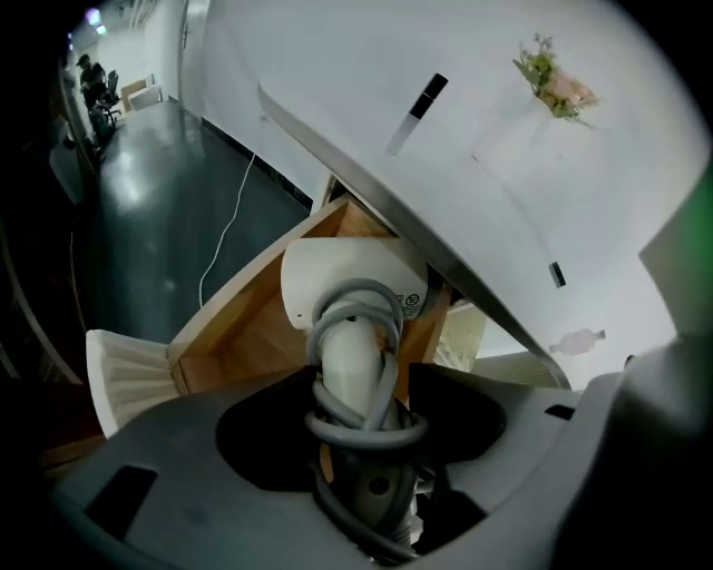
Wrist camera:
Out of the spot at (261, 287) and the spot at (294, 168), which is closer in? Reply in plain English. The spot at (261, 287).
How far is the open wooden drawer @ (241, 324) from me, looking through this camera? Reply in plain English. The open wooden drawer @ (241, 324) sits about 18.2 cm away.
How far is the spot at (343, 372) from where the picture was taken? Reply in plain English. That's 7.8 cm.
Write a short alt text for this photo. A gripper's view of a white hair dryer with a grey cord wrapped around it, above an open wooden drawer.
the depth at the dryer @ (348, 293)? Reply in plain English. I'd say 9.9 cm.
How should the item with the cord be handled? Hold it firmly and don't let the cord snag.
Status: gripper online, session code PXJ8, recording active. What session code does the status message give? PXJ8
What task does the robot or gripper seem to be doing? Putting a hair dryer into a drawer, or taking it out.
